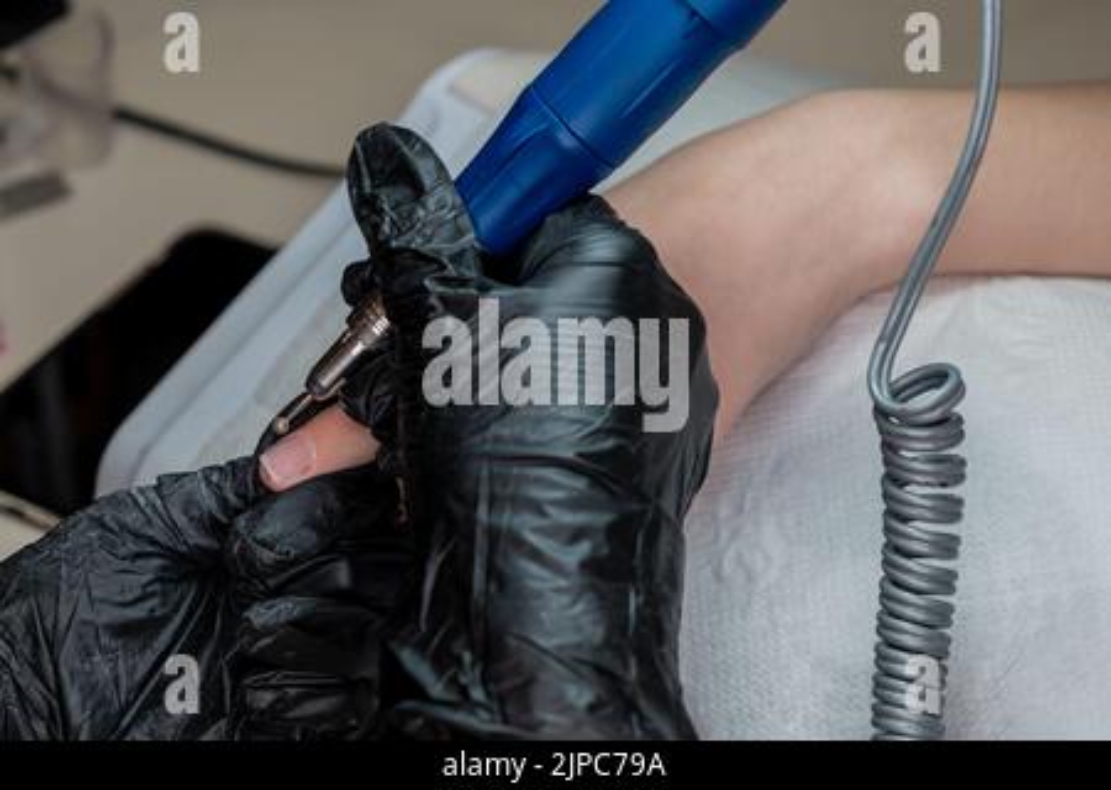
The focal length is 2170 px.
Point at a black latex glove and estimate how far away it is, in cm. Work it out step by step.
Pixel: (527, 472)
Endpoints: (408, 132), (586, 734)
Span in pixels = sqrt((586 - 408)^2 + (734 - 132)^2) = 628 px
Real span: about 15.0 cm
Distance from the camera = focal length * real span / span in pixels = 2170 * 15.0 / 628 = 51.8 cm
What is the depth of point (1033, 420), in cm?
62.4
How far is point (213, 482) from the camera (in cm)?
61.4
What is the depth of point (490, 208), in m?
0.55
